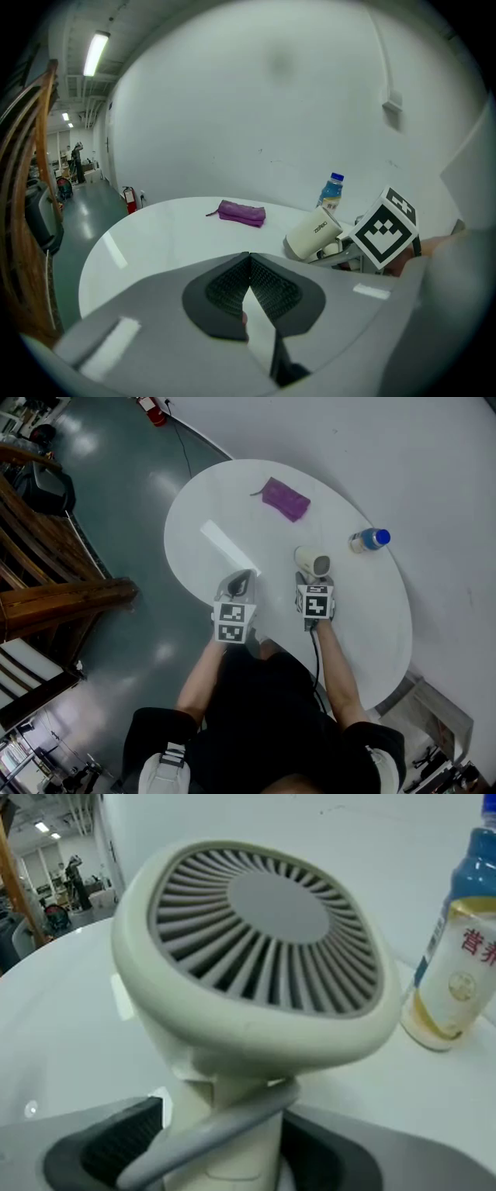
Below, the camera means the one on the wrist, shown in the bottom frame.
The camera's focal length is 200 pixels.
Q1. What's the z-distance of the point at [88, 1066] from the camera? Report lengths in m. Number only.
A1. 0.139

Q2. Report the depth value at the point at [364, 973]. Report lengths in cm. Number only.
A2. 6.3

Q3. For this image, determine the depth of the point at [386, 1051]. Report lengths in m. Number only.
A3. 0.162

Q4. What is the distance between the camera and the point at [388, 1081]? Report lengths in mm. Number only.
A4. 142

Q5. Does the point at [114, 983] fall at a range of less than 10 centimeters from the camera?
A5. No.

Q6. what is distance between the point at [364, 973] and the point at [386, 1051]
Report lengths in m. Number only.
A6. 0.141

